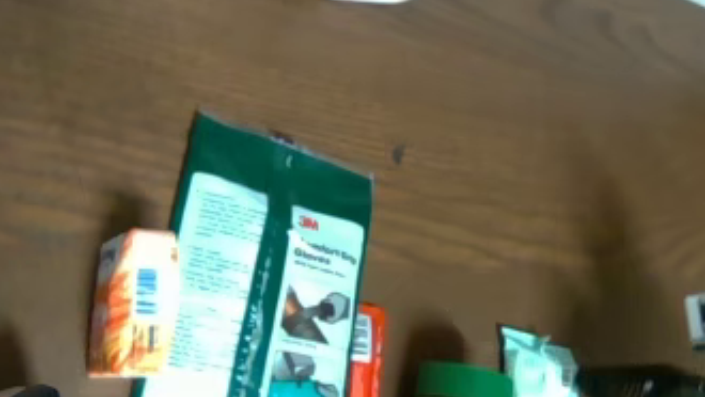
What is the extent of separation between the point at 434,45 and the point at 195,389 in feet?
1.12

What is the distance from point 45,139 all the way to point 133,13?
0.10m

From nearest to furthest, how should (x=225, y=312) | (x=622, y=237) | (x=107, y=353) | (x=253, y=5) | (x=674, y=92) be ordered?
(x=107, y=353), (x=225, y=312), (x=253, y=5), (x=622, y=237), (x=674, y=92)

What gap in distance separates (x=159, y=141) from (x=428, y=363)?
231 millimetres

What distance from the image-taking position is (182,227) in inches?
16.55

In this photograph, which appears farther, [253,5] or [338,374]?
[253,5]

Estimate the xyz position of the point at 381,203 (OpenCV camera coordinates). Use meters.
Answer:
(0.022, 0.004, 0.519)

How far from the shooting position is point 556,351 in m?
0.57

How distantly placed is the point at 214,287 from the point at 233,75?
14.7cm

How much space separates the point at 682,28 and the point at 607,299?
0.39m

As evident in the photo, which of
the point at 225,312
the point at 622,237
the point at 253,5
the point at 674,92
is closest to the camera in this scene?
the point at 225,312

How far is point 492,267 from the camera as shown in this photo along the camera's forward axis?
569 millimetres

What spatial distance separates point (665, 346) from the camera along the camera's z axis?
676 mm

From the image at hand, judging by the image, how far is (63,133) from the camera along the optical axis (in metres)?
0.40

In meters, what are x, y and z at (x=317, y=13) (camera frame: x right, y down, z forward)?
(-0.027, -0.140, 0.523)

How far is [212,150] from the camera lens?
44.3cm

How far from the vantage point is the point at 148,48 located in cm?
44.1

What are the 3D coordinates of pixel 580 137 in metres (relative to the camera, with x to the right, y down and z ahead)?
(0.221, -0.059, 0.672)

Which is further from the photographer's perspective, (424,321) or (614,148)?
(614,148)

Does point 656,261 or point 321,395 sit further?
point 656,261

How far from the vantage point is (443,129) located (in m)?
0.57

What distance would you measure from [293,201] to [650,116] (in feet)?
1.55

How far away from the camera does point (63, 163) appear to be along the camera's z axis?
15.62 inches
